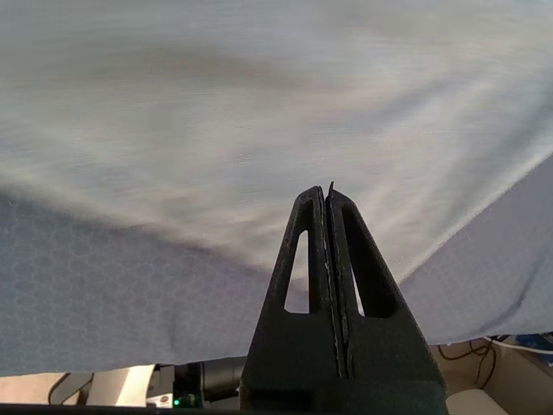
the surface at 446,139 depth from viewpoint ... 20.4 centimetres
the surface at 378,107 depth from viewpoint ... 18.2 centimetres
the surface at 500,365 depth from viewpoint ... 125.0 centimetres
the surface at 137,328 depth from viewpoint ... 19.0 centimetres
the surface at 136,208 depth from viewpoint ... 16.0 centimetres
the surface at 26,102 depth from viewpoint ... 13.1 centimetres
